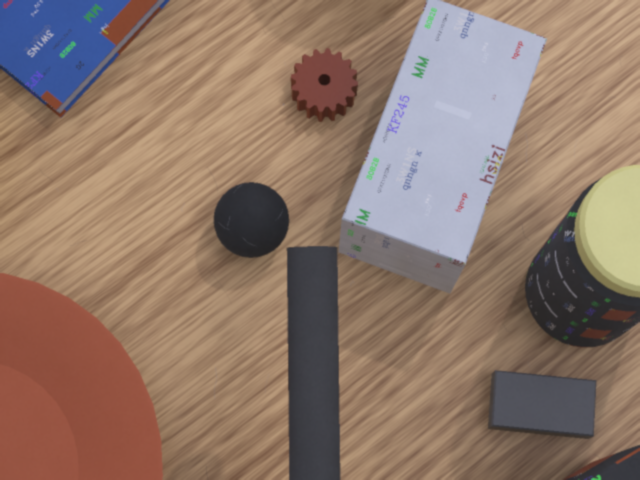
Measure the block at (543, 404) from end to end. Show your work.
Actual span ≈ 5.4 cm
Edges: (490, 399), (594, 409)
Span in pixels = √((594 - 490)² + (409 - 399)²) = 104 px
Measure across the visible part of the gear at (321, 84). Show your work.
Actual span ≈ 3.6 cm
Edges: (291, 87), (357, 82)
Span in pixels = √((357 - 291)² + (87 - 82)²) = 66 px
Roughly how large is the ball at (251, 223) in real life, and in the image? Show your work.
Actual span ≈ 3.9 cm
Edges: (251, 182), (251, 257)
Span in pixels = 257 - 182 = 75 px
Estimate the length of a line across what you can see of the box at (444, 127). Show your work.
Actual span ≈ 14.0 cm
Edges: (392, 271), (485, 16)
Span in pixels = √((485 - 392)² + (271 - 16)²) = 271 px
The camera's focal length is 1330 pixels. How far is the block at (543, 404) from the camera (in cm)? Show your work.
Distance = focal length × actual span / span in pixels = 1330 × 5.4 / 104 = 69.1 cm
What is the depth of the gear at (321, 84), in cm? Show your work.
Distance = focal length × actual span / span in pixels = 1330 × 3.6 / 66 = 72.5 cm
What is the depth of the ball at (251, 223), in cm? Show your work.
Distance = focal length × actual span / span in pixels = 1330 × 3.9 / 75 = 69.2 cm
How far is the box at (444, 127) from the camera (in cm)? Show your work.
Distance = focal length × actual span / span in pixels = 1330 × 14.0 / 271 = 68.7 cm
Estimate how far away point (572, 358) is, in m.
0.70
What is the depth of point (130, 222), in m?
0.72
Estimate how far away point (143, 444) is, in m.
0.67
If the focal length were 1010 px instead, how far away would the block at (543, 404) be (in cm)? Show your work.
Distance = focal length × actual span / span in pixels = 1010 × 5.4 / 104 = 52.4 cm
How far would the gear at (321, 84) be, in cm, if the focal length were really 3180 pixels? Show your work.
Distance = focal length × actual span / span in pixels = 3180 × 3.6 / 66 = 173.5 cm
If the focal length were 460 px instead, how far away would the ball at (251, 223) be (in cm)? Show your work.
Distance = focal length × actual span / span in pixels = 460 × 3.9 / 75 = 23.9 cm
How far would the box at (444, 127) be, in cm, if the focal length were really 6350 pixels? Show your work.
Distance = focal length × actual span / span in pixels = 6350 × 14.0 / 271 = 328.0 cm
